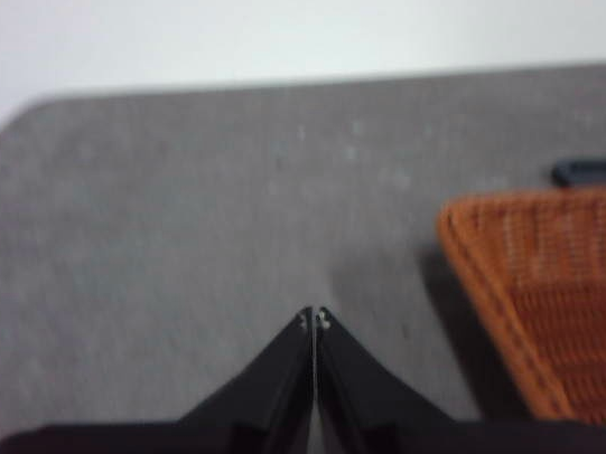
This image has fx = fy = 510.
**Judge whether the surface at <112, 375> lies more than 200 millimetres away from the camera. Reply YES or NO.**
YES

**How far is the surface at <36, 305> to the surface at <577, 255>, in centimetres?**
The 3D distance between the surface at <36, 305> and the surface at <577, 255> comes to 35.4 centimetres.

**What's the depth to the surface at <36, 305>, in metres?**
Seen from the camera, the surface at <36, 305> lies at a depth of 0.347 metres.

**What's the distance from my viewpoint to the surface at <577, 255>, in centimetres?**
The distance from the camera to the surface at <577, 255> is 32.0 centimetres.

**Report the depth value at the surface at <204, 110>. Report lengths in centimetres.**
The camera sees the surface at <204, 110> at a depth of 65.7 centimetres.

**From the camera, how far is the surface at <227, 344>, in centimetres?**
The surface at <227, 344> is at a depth of 30.8 centimetres.

